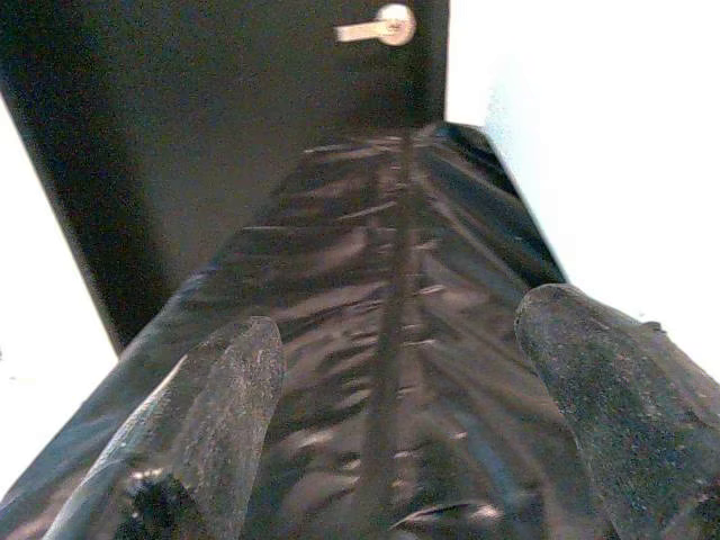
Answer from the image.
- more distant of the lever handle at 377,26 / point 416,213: The lever handle at 377,26.
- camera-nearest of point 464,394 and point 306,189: Point 464,394.
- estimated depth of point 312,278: 337 mm.
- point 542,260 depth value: 346 mm.
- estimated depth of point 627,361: 70 mm.
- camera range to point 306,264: 355 mm.
